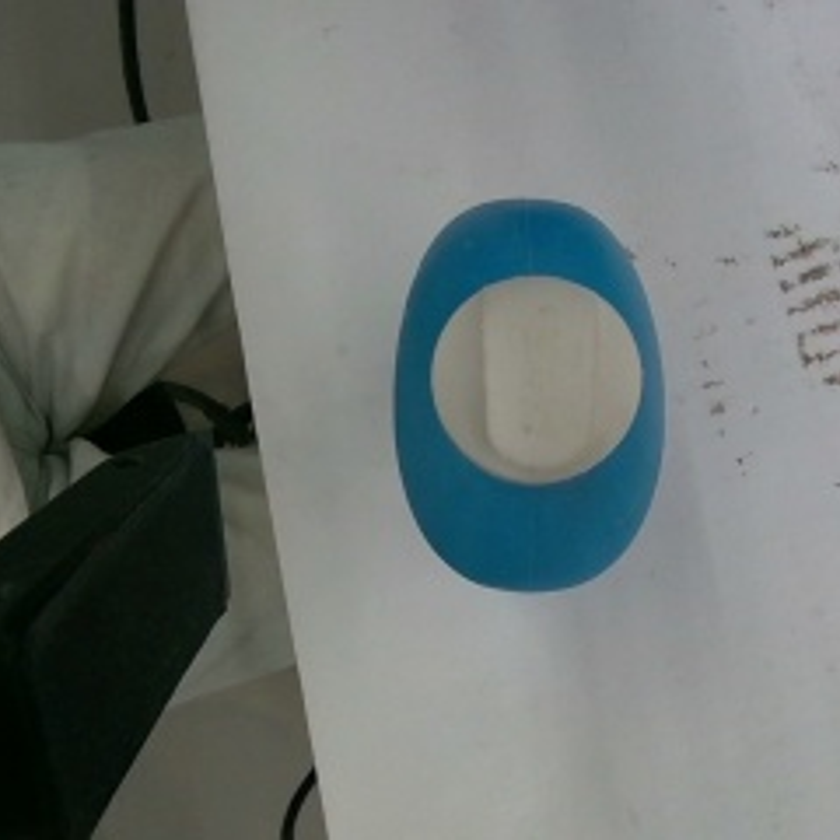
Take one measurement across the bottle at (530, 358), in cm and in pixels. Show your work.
Physical size ≈ 7.5 cm
Edge pixels: (530, 201), (530, 589)
Size in the image = 589 − 201 = 388 px
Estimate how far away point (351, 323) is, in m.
0.32
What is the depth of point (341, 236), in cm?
32.1
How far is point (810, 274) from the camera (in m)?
0.32
